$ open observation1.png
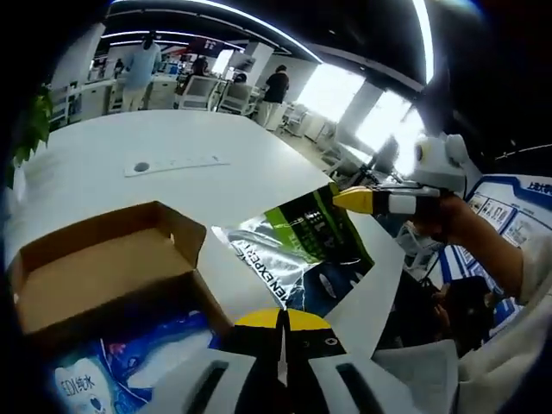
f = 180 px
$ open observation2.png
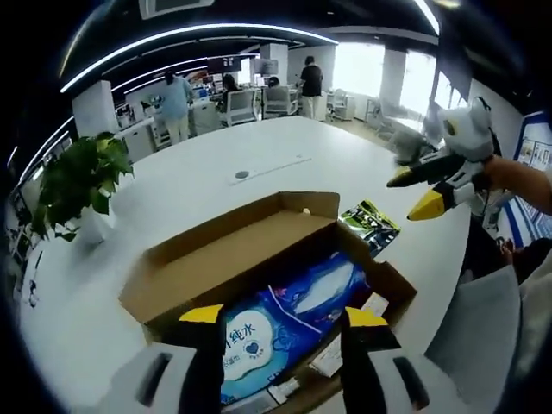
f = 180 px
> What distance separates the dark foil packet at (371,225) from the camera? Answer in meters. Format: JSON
{"answer_m": 0.367}
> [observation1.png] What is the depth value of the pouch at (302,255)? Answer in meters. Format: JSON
{"answer_m": 0.179}
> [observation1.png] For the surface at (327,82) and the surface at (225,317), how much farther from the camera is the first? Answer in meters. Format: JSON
{"answer_m": 3.444}
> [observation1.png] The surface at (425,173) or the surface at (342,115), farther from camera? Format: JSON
{"answer": "surface at (342,115)"}
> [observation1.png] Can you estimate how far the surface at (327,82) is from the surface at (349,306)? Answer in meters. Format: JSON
{"answer_m": 5.170}
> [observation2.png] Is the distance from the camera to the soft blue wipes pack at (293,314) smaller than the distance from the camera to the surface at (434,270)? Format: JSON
{"answer": true}
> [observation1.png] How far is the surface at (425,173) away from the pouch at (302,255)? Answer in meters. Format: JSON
{"answer_m": 0.183}
